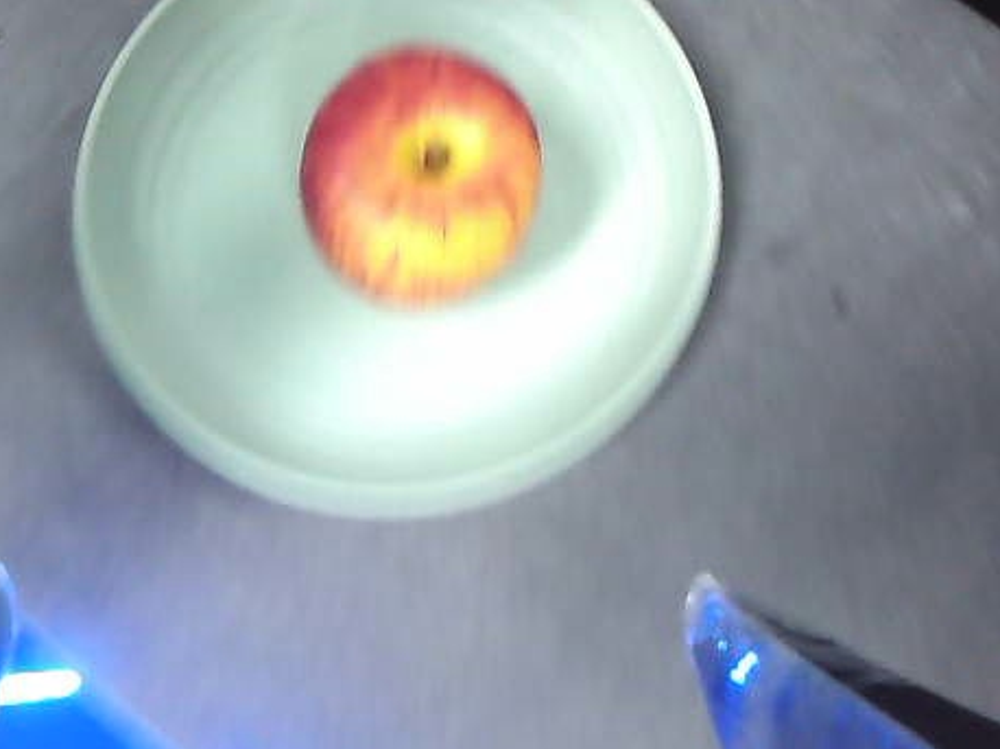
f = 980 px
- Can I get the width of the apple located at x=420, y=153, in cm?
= 6.4
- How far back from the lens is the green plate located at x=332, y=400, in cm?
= 32.4
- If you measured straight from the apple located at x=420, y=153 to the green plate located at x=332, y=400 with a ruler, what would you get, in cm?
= 9.4
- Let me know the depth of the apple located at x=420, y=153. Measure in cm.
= 26.0
